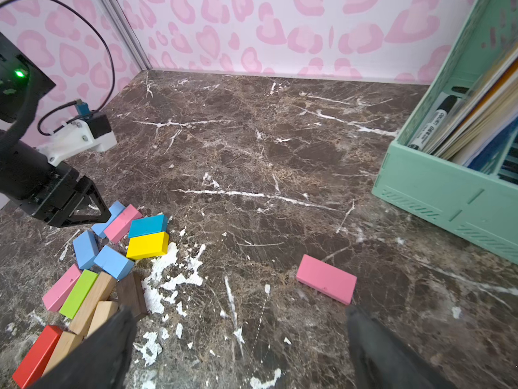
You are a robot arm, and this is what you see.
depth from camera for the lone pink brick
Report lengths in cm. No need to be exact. ~25 centimetres.
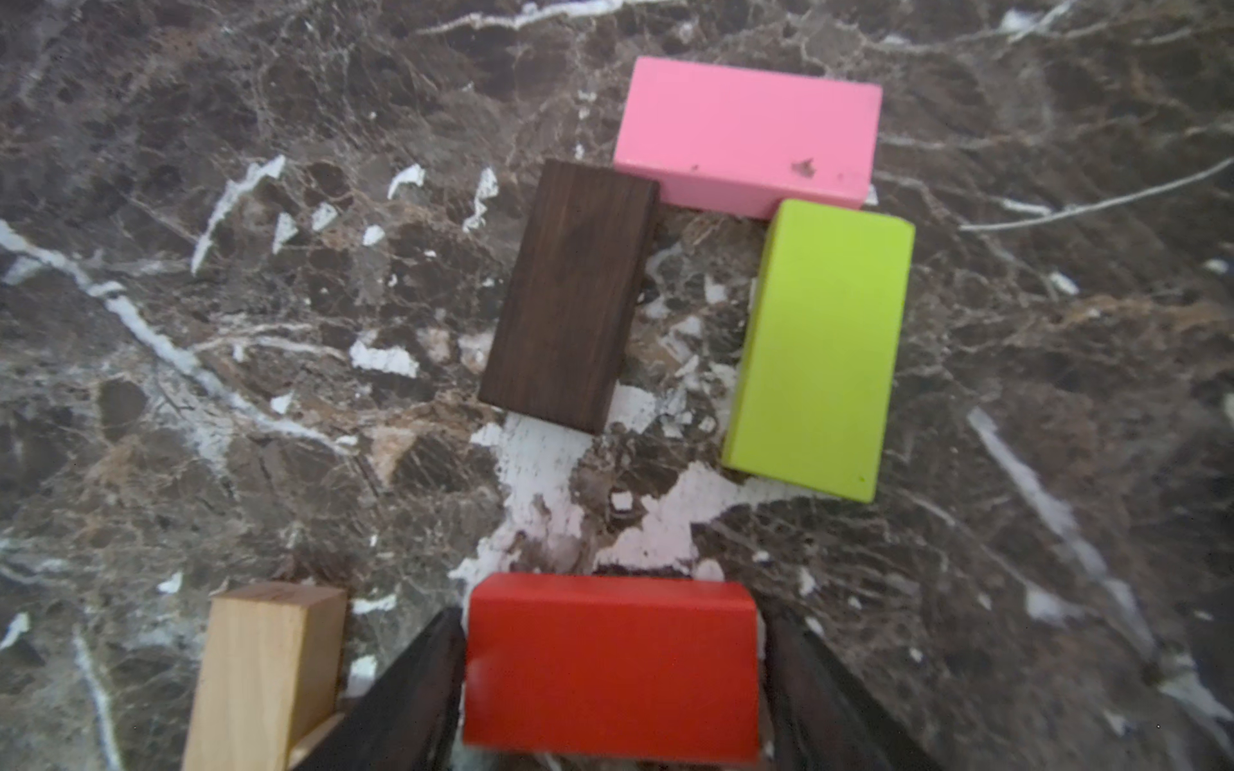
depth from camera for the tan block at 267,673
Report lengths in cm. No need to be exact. ~10 centimetres.
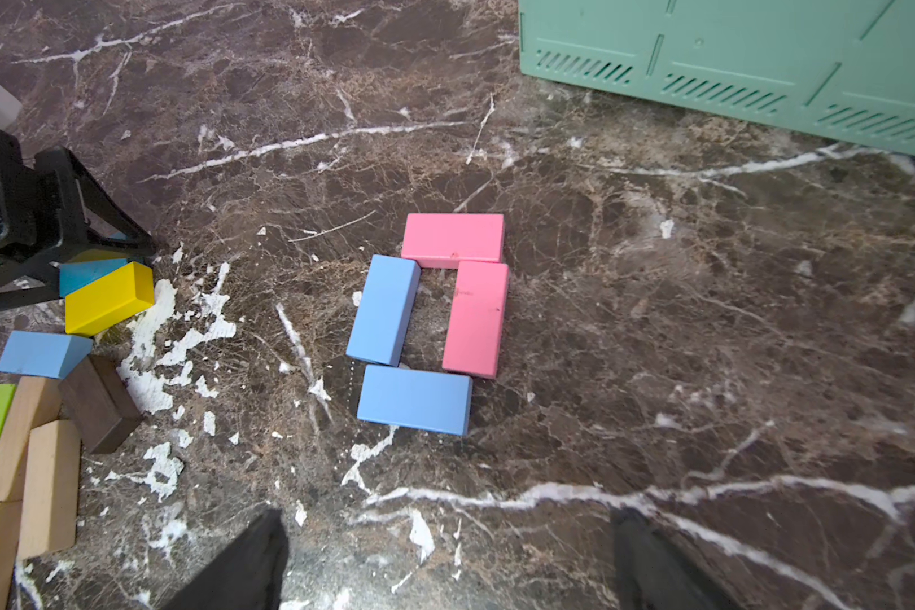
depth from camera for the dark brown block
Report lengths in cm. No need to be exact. ~25 centimetres.
